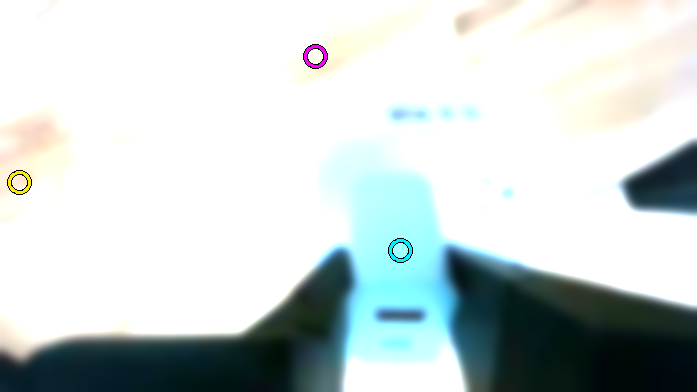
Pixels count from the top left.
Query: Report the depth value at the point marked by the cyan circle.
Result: 8.8cm
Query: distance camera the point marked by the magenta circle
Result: 14.5cm
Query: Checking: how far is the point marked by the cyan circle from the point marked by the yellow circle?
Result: 17.9cm
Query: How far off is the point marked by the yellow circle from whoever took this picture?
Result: 15.9cm
